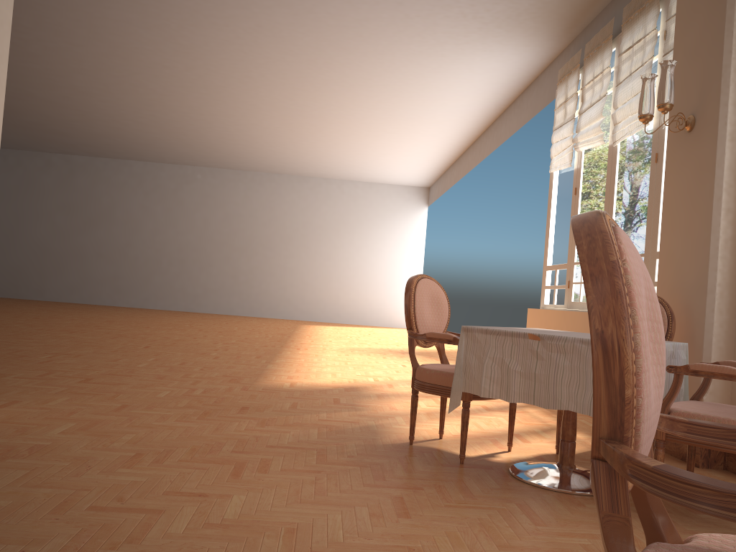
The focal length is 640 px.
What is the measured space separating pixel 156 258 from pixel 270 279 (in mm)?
3147

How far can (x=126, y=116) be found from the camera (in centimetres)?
1276

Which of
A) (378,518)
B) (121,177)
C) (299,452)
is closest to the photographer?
(378,518)

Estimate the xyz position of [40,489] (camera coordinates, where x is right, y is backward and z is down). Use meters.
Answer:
(-1.16, -2.26, 0.73)

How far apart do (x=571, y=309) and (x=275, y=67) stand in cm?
552

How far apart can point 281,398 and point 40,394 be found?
155 centimetres

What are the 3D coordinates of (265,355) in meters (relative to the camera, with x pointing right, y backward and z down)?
(-1.21, -7.51, 0.84)

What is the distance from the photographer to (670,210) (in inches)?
154

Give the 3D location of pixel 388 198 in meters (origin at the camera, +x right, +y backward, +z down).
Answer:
(0.57, -17.85, -2.38)

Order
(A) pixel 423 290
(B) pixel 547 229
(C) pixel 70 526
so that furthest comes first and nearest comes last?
(B) pixel 547 229
(A) pixel 423 290
(C) pixel 70 526

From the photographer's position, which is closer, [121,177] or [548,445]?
[548,445]

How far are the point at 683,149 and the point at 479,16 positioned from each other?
3985mm

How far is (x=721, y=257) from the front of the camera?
136 inches

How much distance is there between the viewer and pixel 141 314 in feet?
46.9

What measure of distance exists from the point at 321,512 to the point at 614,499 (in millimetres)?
1626

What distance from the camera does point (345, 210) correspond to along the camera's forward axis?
17.8 metres

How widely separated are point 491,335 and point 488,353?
82 millimetres

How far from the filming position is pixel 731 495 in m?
0.65

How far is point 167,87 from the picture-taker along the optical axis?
1061 centimetres

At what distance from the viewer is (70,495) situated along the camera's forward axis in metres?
2.23

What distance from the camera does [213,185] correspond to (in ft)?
57.5

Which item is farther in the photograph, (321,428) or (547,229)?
(547,229)

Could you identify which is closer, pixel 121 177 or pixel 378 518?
pixel 378 518
